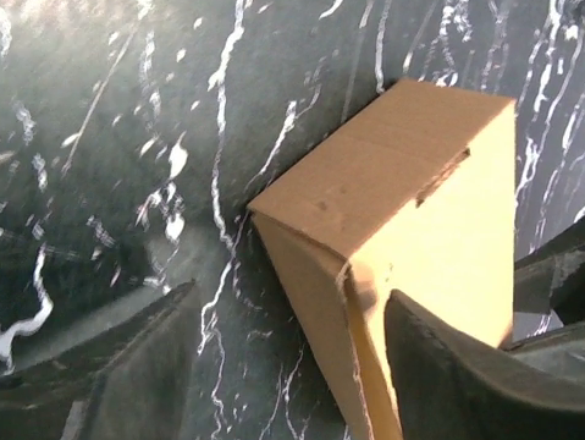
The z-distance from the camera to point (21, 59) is 11cm.
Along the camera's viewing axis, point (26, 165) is 12cm out.
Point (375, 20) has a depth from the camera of 18cm.
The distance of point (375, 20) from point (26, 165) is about 13cm.
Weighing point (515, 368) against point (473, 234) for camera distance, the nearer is point (515, 368).
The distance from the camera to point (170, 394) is 12cm.
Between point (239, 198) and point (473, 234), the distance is 9cm.
